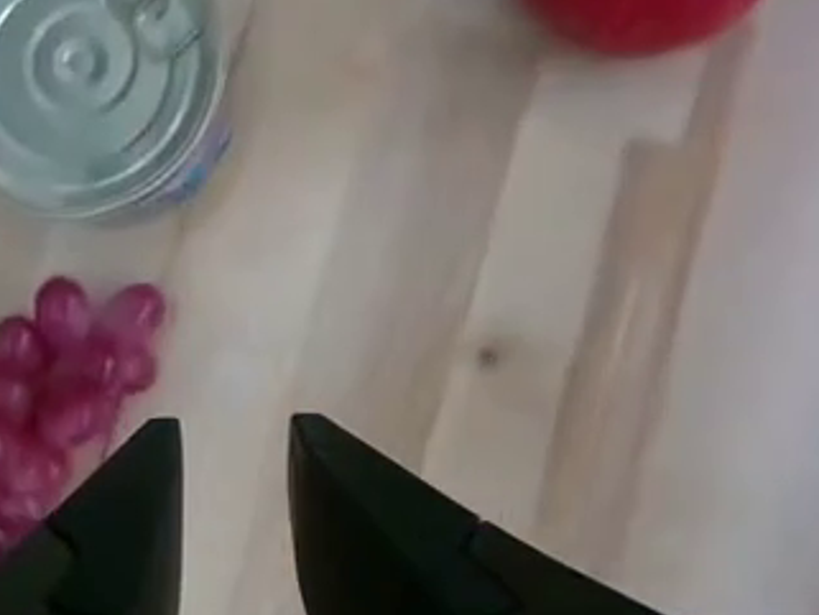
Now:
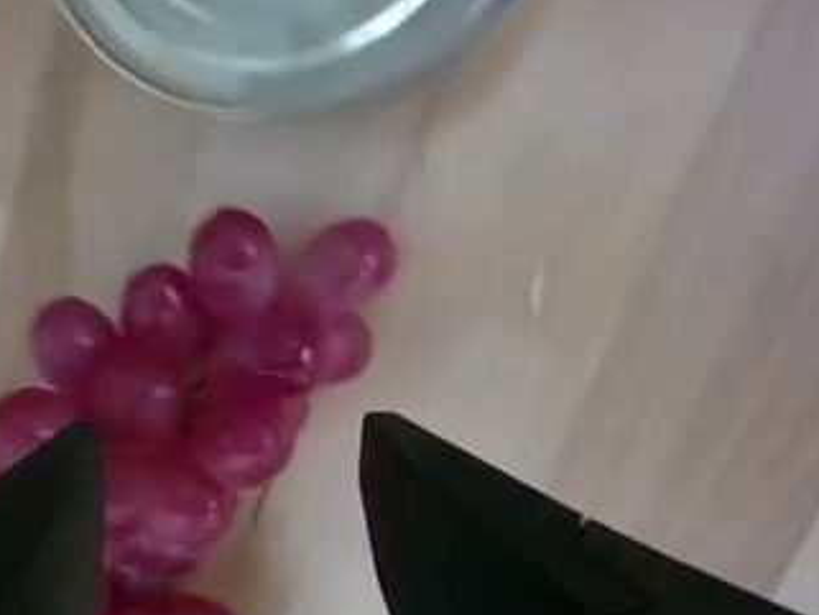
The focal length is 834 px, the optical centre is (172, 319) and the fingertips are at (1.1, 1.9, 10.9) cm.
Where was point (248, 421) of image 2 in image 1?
[75, 411]
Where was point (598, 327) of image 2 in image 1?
[290, 347]
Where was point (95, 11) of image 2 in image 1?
out of view
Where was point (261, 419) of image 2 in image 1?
[84, 409]
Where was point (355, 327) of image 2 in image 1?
[143, 353]
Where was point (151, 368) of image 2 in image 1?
[12, 383]
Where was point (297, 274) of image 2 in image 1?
[104, 319]
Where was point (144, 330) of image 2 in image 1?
[5, 359]
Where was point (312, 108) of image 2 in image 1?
[105, 210]
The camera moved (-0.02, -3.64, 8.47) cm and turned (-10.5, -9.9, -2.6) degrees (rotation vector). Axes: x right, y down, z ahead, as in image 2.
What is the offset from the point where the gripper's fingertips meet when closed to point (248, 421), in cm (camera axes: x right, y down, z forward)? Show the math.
Match in image 1: (75, 411)
Lens distortion: small
Corrected for the turn = (75, 411) rotated by (10.5, 9.9, 2.6) degrees = (219, 256)
Shift in y = 256 - 421 = -165 px
Pixels from centre = 256 - 319 = -63 px
Depth = (focal length * move down - pixels from centre * move ahead) / shift = (834 * (-3.64) - (-63) * 8.47) / (-165) = (-3035.76 - (-533.61)) / (-165) = -2502.15 / (-165) = 15.2 cm
Right of the camera = (x - centre x) * depth / focal length = (248 - 172) * 15.2 / 834 = 1.4 cm
Down from the camera = (y - centre y) * depth / focal length = (421 - 319) * 15.2 / 834 = 1.9 cm
From the fingertips = (right, down, depth) - fingertips = (1.4, 1.9, 15.2) - (1.1, 1.9, 10.9) = (0.3, 0.0, 4.3) cm
Between the fingers? no
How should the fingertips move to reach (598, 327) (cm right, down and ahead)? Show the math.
Match in image 1: (290, 347)
Lens distortion: small
Corrected for the turn = (290, 347) rotated by (10.5, 9.9, 2.6) degrees = (447, 200)
Shift in x = 447 - 598 = -151 px
Pixels from centre = 447 - 172 = 275 px
Depth = (focal length * move right - pixels from centre * move ahead) / shift = (834 * (-0.02) - 275 * 8.47) / (-151) = (-16.68 - 2329.25) / (-151) = -2345.93 / (-151) = 15.5 cm
Right of the camera = (x - centre x) * depth / focal length = (598 - 172) * 15.5 / 834 = 7.9 cm
Down from the camera = (y - centre y) * depth / focal length = (327 - 319) * 15.5 / 834 = 0.1 cm
From the fingertips = (right, down, depth) - fingertips = (7.9, 0.1, 15.5) - (1.1, 1.9, 10.9) = (6.8, -1.8, 4.6) cm
Between the fingers? no
